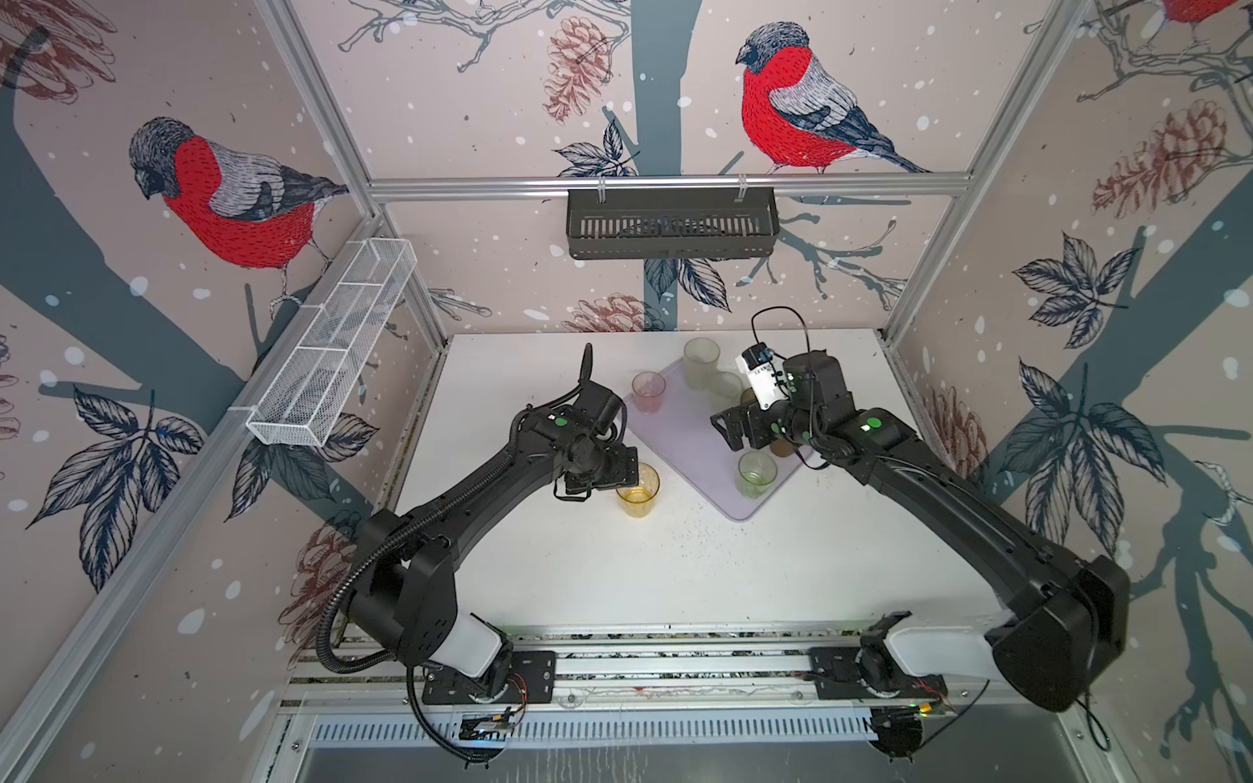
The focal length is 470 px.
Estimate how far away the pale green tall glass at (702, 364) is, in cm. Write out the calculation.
True size: about 12.8 cm
Edge pixels: (702, 336), (702, 391)
Size in pixels = 391 - 336 = 55 px
Distance = focal length * true size / size in pixels = 470 * 12.8 / 55 = 109.4 cm
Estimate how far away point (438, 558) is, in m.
0.42
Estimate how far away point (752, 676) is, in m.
0.75
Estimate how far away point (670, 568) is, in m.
0.87
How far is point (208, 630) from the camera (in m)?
0.61
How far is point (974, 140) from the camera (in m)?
0.89
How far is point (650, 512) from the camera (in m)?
0.93
